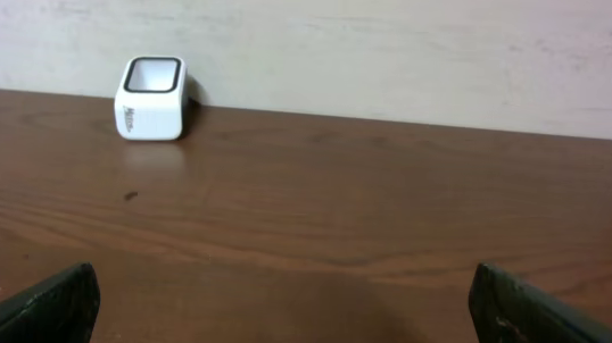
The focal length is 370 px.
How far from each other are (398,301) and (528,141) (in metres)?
0.419

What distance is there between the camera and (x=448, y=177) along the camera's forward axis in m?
0.482

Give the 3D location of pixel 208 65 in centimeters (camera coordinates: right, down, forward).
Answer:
(-15.9, -17.3, 58.7)

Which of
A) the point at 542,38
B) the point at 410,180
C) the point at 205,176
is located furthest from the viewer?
the point at 542,38

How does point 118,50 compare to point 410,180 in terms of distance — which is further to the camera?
point 118,50

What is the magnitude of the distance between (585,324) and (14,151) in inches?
22.53

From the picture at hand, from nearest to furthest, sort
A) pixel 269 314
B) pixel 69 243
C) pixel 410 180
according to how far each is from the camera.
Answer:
pixel 269 314, pixel 69 243, pixel 410 180

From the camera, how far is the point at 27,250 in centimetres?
31.4

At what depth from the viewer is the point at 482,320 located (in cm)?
9.3

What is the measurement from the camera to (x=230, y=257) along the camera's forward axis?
1.087ft

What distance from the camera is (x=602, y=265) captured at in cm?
36.6

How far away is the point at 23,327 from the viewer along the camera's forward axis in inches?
2.62

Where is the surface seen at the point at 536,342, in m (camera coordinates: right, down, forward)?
(0.045, 0.033, 0.076)

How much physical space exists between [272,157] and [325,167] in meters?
0.072

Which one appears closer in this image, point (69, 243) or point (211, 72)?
point (69, 243)

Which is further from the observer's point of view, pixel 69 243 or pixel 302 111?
pixel 302 111

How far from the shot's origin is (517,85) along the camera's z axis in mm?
583

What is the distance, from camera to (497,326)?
0.088m

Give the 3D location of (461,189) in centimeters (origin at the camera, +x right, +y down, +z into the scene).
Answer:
(18.7, 2.1, 46.1)

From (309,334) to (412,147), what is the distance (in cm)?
34.8

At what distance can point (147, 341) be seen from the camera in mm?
256

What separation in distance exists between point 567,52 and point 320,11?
36.4 centimetres

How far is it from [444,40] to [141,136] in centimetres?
45.8
